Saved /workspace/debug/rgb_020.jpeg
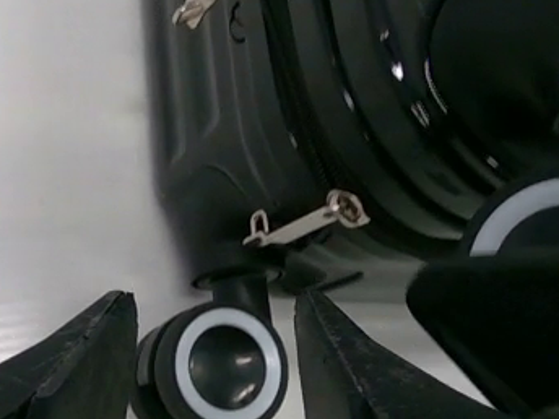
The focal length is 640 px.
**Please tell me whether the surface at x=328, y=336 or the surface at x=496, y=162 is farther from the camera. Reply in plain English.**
That would be the surface at x=496, y=162.

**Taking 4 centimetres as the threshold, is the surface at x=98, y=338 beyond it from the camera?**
yes

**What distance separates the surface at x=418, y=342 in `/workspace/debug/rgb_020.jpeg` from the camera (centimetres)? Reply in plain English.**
Somewhere near 38.8 centimetres.

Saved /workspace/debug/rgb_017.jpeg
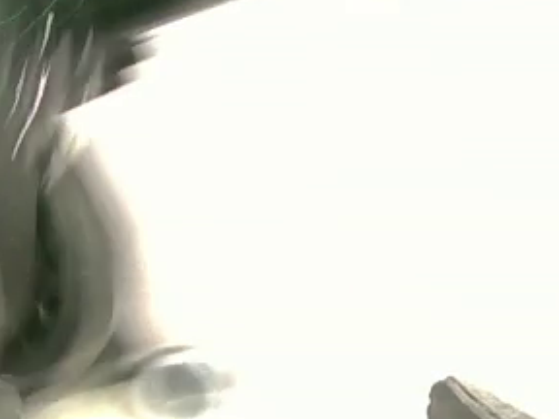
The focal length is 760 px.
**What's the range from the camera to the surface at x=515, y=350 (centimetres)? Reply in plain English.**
Close to 48.9 centimetres.

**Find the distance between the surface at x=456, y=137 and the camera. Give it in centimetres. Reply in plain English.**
It's 55.6 centimetres away.

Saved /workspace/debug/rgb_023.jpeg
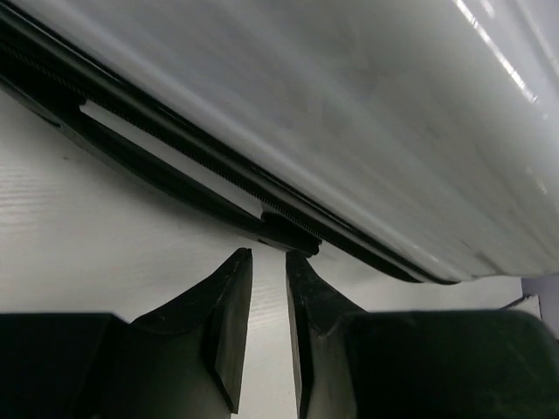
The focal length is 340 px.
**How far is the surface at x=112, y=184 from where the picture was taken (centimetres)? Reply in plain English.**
It's 24.2 centimetres away.

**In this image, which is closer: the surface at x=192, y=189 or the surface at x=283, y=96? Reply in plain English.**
Pretty sure it's the surface at x=283, y=96.

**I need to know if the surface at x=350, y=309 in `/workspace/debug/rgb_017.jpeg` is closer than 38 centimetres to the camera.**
no

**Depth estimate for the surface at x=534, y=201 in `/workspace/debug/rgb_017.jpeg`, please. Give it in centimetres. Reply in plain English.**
Around 54.2 centimetres.

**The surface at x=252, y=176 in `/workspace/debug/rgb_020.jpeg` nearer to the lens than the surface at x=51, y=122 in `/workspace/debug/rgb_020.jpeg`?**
yes

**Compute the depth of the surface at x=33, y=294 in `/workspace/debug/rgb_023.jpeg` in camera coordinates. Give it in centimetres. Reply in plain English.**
20.8 centimetres or so.

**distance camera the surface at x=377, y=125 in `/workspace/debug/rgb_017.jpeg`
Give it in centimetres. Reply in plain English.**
It's about 55.3 centimetres away.

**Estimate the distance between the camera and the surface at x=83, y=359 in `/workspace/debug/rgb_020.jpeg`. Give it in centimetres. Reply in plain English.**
The depth is 10.1 centimetres.

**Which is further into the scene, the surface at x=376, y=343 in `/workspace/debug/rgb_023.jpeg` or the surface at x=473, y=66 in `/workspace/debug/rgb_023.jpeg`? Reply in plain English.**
Looks like the surface at x=473, y=66 in `/workspace/debug/rgb_023.jpeg`.

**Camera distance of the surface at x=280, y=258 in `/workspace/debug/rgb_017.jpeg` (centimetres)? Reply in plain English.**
About 49.2 centimetres.

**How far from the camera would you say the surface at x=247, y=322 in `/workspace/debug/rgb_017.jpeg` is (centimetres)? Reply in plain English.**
46.7 centimetres.

